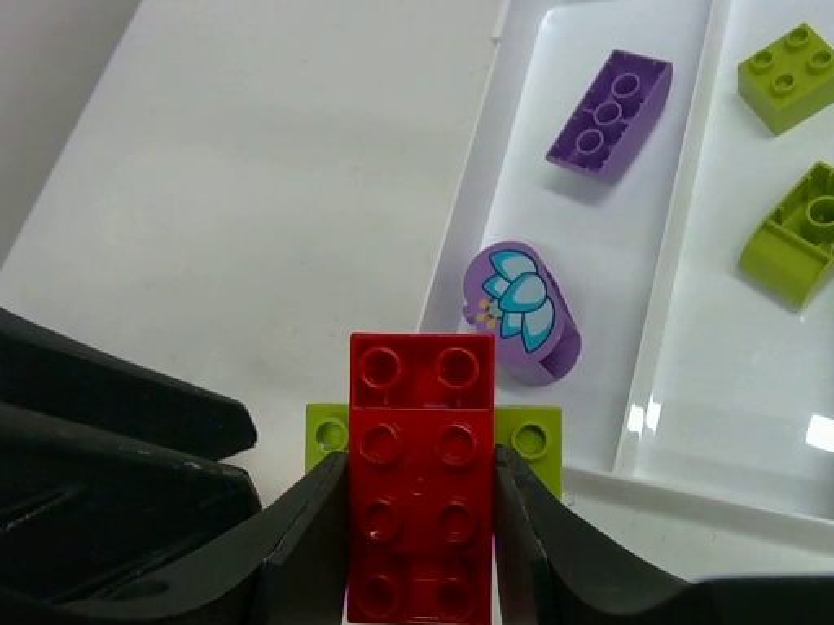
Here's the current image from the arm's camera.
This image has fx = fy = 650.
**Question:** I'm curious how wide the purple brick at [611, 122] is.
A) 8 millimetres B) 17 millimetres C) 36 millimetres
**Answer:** C

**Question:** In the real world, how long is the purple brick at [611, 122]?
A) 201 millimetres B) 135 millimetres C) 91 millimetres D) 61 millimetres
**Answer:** D

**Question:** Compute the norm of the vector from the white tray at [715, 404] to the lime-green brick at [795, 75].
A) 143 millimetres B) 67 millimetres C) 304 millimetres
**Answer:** A

